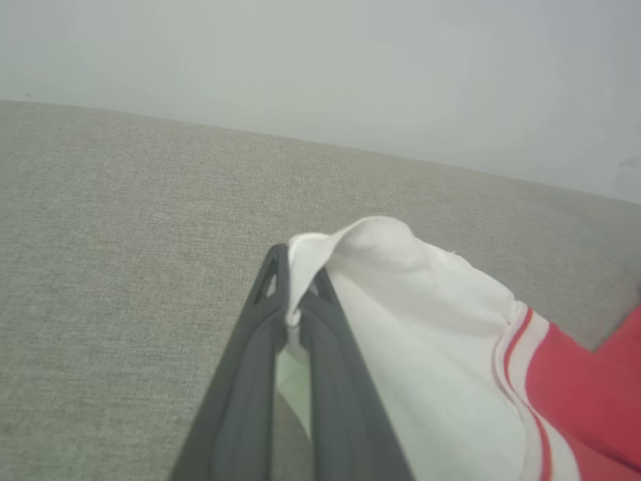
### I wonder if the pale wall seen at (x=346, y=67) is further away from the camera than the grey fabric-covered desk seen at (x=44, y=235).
Yes.

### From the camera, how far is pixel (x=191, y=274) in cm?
19.0

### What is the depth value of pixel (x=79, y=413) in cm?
12.7

